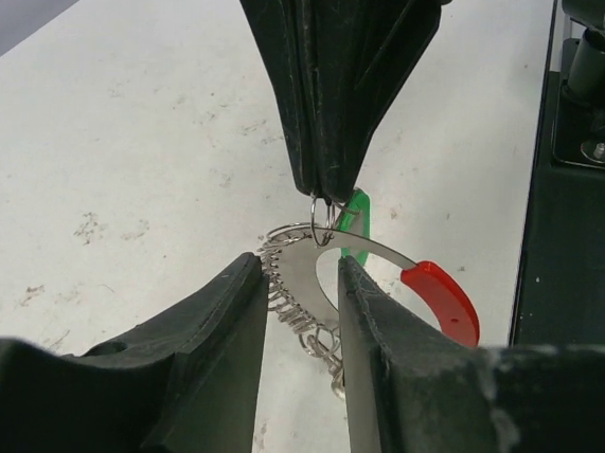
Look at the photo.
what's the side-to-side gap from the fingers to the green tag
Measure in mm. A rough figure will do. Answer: Right by 19 millimetres.
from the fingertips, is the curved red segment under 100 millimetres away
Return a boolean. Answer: True
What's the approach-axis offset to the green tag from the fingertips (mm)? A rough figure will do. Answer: 26 millimetres.
